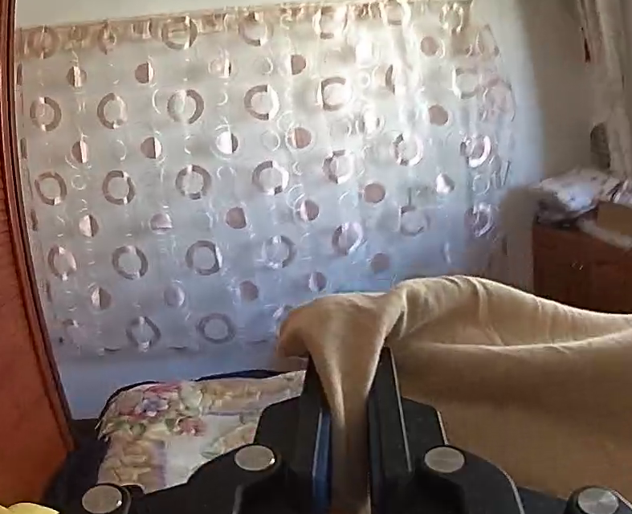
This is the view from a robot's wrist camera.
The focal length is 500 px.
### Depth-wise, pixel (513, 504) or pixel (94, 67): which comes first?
pixel (513, 504)

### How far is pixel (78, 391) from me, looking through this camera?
1.98 m

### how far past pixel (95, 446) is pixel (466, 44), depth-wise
0.91 m

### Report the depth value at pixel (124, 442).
1.09 m

